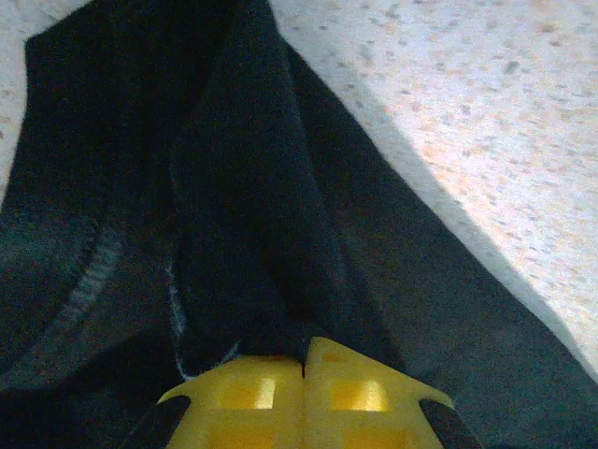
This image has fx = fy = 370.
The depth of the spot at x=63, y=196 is 9.2 cm.
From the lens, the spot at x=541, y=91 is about 14.2 cm away.
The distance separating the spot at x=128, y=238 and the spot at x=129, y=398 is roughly 5.3 cm.
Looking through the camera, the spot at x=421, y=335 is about 17.4 cm away.
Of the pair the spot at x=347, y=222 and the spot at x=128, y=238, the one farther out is the spot at x=347, y=222.
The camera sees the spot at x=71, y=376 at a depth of 10.6 cm.
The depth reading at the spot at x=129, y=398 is 11.3 cm.
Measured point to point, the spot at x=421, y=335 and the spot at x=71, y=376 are 14.4 cm apart.
